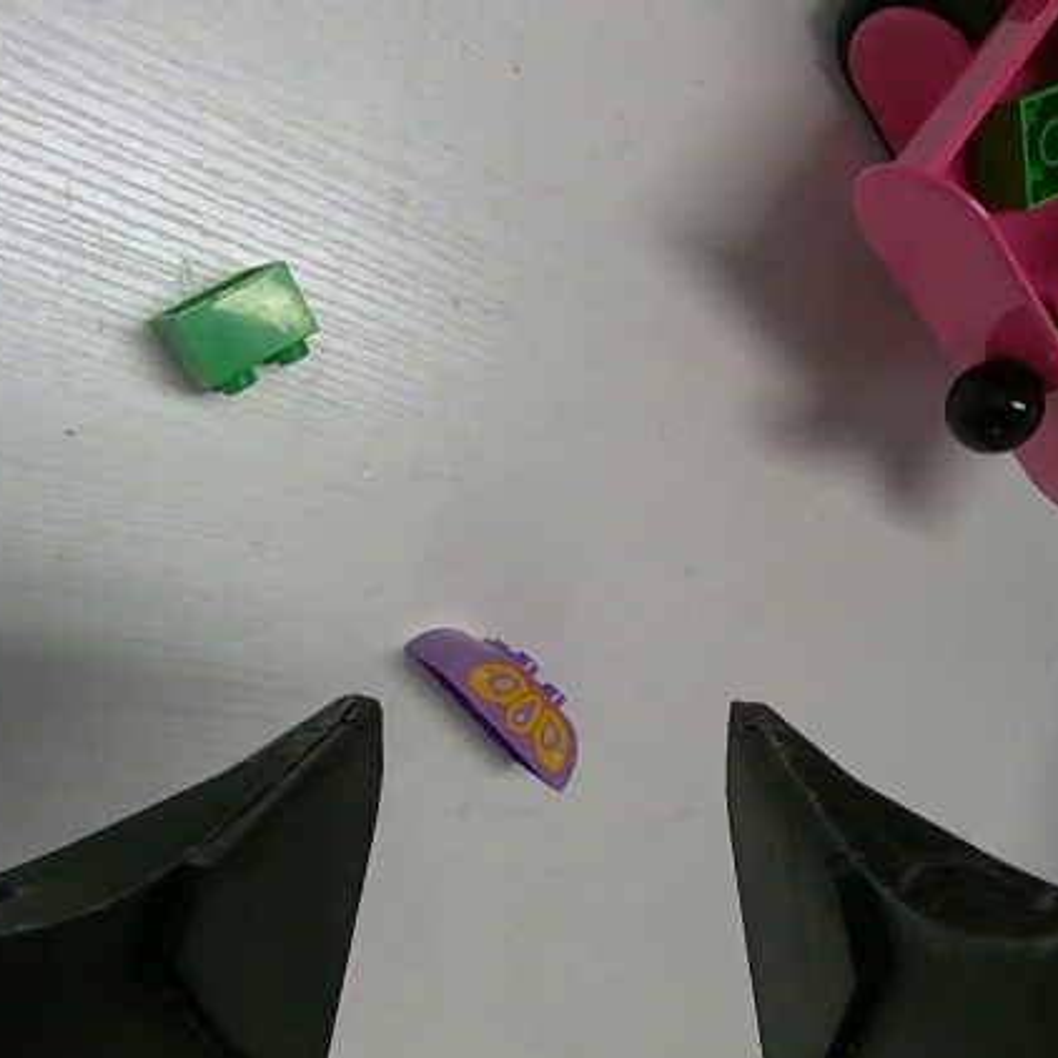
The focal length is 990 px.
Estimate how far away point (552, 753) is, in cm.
32.2
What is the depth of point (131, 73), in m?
0.246
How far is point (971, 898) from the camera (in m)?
0.075
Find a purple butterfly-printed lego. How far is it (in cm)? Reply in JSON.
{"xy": [497, 710], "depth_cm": 30.8}
